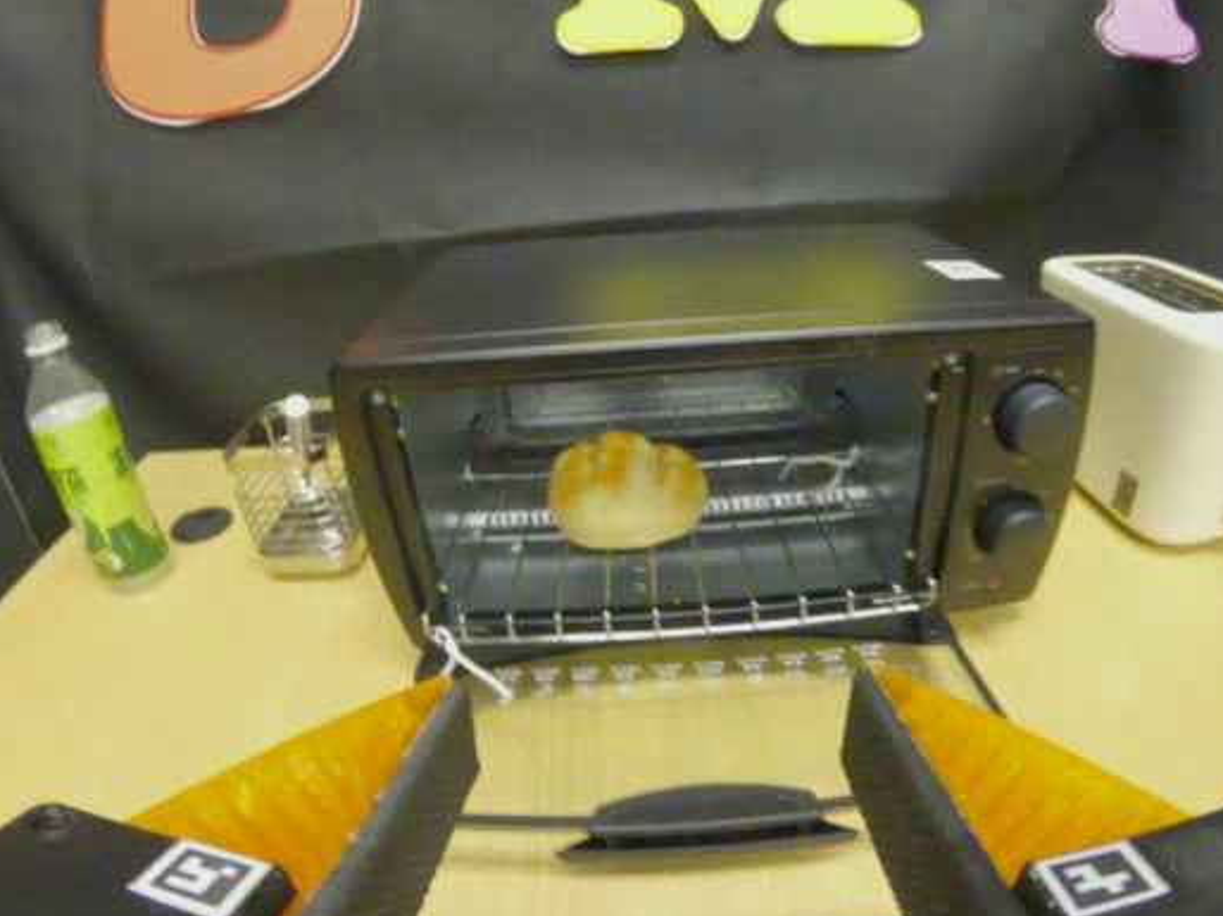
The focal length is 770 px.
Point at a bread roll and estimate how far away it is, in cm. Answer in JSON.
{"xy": [629, 493], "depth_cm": 34.0}
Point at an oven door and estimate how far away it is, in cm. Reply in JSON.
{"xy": [669, 757], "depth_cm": 29.6}
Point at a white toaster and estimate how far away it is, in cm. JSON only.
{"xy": [1188, 389], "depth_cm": 35.7}
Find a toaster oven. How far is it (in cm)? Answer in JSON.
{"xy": [717, 436], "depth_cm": 49.5}
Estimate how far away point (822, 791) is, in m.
0.271
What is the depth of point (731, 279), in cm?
36.6
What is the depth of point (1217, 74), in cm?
64.3
